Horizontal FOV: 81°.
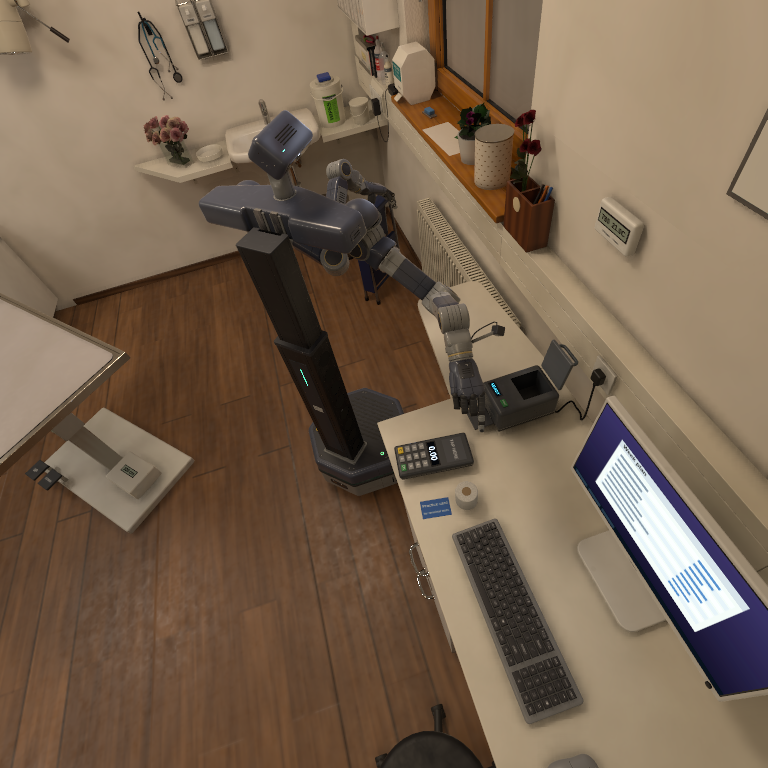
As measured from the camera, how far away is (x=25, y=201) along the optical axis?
3035 mm

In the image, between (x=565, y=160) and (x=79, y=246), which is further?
(x=79, y=246)

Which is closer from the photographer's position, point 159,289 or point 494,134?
point 494,134

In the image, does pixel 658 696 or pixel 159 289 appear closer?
pixel 658 696

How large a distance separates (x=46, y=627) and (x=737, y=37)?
3094mm

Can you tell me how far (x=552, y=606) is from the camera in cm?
111.1

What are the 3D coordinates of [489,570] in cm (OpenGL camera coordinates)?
(27.4, -48.4, -116.2)

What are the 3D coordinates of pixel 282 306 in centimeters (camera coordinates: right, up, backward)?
(-31.9, 24.3, -140.6)

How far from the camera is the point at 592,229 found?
4.051 ft

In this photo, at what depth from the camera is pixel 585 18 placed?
3.346ft

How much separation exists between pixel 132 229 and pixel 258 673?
3120mm

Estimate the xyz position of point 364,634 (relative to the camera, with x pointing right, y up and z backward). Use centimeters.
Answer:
(-8.3, -107.0, -191.2)

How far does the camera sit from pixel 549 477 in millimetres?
1315

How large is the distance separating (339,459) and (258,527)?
0.57 m

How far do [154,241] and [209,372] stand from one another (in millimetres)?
1296

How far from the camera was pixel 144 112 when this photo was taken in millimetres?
2858

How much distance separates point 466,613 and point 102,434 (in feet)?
8.27

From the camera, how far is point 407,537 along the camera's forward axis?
7.015 feet

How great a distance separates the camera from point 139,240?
11.297ft

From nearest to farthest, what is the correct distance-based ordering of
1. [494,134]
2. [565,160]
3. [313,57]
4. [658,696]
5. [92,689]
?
[658,696]
[565,160]
[494,134]
[92,689]
[313,57]

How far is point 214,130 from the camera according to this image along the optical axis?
3.04m

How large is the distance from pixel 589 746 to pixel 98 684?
201.6 centimetres

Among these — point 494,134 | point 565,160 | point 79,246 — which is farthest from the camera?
point 79,246
